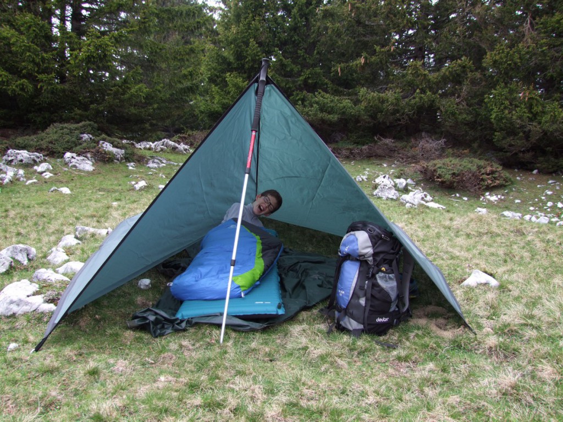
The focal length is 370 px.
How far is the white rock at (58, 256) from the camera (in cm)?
415.6
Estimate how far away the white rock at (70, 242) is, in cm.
464.5
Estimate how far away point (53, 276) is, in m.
3.627
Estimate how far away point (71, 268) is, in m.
3.865
